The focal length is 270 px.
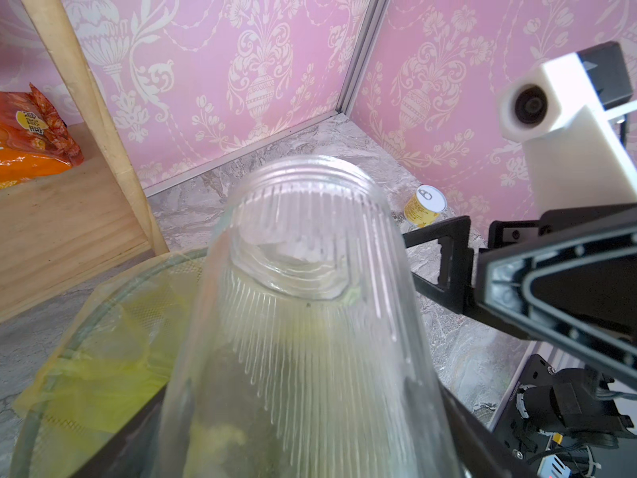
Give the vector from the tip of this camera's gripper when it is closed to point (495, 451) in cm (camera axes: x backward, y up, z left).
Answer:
(3.1, 0.3, -4.6)

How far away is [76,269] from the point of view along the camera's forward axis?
24.0 centimetres

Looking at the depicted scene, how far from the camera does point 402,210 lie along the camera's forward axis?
68.5 cm

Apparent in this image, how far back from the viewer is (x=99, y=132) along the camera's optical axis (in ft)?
0.54

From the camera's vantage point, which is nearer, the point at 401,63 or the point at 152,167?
the point at 152,167

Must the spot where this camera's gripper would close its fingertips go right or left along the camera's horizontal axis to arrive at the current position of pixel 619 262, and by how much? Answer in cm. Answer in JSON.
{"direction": "right", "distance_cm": 10.5}

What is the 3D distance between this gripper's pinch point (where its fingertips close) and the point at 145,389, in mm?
233

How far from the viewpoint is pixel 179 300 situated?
0.776 feet

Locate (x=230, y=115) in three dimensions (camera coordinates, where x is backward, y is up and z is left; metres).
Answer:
(-0.587, 0.261, 0.200)

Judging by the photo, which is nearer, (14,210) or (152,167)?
(14,210)

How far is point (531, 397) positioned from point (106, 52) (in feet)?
2.75

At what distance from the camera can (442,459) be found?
6.7 cm

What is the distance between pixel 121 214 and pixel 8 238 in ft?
0.31

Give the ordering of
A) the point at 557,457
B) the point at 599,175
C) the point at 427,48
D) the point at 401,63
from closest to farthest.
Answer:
the point at 599,175
the point at 557,457
the point at 427,48
the point at 401,63

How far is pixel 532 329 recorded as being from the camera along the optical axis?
0.298 feet

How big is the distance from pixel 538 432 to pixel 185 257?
2.019 feet

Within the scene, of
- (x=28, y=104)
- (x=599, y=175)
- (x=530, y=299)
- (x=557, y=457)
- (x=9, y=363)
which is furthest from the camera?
(x=557, y=457)

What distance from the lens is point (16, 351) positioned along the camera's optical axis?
1.195ft

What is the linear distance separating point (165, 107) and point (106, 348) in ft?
1.43

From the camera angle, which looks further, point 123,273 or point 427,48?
point 427,48

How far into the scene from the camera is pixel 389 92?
75.5 centimetres

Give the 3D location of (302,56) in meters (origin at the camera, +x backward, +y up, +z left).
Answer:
(-0.618, 0.399, 0.038)

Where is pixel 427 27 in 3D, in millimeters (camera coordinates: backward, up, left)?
(-621, 454, -247)

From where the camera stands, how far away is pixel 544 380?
534 mm

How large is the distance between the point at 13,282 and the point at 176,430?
0.29 metres

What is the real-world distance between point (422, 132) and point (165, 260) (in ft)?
2.40

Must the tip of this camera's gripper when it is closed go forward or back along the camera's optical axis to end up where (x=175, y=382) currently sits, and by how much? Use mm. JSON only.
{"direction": "back", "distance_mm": 29}
